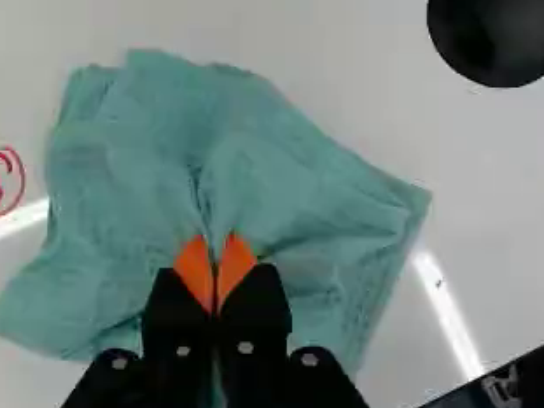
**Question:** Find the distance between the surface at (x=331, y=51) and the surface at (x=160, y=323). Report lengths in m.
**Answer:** ~0.202 m

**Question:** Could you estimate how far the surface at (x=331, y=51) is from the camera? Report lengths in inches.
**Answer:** 10.4 in.

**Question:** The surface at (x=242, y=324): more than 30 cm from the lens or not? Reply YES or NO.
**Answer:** NO

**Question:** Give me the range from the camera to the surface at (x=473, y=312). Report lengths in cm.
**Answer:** I'd say 25.9 cm.

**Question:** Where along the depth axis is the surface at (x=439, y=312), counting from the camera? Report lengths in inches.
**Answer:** I'd say 10.1 in.

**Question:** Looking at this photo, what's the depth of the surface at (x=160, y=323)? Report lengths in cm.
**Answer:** The depth is 12.8 cm.

